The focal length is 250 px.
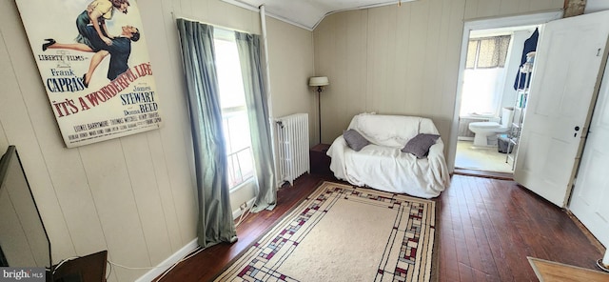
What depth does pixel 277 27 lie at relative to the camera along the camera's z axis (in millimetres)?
3002

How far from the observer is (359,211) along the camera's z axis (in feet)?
8.72

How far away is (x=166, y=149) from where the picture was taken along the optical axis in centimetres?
184

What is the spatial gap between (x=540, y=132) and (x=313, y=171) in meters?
2.77

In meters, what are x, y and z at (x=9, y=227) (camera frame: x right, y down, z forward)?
(-0.92, 0.27, 0.77)

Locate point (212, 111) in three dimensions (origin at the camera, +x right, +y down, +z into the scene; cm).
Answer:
(-76, -24, 204)

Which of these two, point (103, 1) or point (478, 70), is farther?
point (478, 70)

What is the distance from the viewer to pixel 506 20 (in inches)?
115

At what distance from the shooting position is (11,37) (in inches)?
44.6

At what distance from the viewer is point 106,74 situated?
1.45m

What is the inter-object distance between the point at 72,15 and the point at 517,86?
565cm

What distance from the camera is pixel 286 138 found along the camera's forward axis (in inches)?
123

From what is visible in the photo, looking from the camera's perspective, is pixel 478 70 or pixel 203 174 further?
pixel 478 70

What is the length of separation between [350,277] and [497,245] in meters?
1.33

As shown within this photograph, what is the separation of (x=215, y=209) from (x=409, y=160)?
2156mm

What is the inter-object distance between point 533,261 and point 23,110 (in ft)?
9.24

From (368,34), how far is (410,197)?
2.31 metres

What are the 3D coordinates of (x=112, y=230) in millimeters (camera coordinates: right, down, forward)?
(-1233, 572, 1588)

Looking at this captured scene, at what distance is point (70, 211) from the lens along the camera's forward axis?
1.39m

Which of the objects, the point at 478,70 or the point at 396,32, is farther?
the point at 478,70

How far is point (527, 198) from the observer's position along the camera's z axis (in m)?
2.82

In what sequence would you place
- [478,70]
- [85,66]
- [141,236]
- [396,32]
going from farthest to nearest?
[478,70]
[396,32]
[141,236]
[85,66]

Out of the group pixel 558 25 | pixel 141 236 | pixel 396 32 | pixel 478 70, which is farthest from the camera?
pixel 478 70
